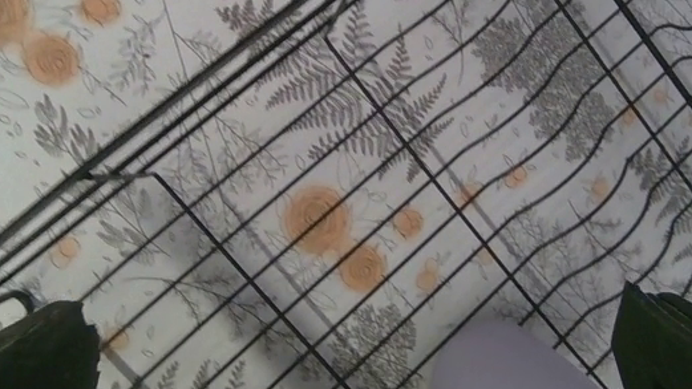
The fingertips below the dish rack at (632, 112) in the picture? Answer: Yes.
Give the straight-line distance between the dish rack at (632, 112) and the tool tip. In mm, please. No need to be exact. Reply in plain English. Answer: Distance from the claw tips to the dish rack is estimated at 356 mm.
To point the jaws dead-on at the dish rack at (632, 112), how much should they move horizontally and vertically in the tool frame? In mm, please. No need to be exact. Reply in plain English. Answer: To line the gripper up with the dish rack at (632, 112) in its own frame, it should move 182 mm to the right and 87 mm down.
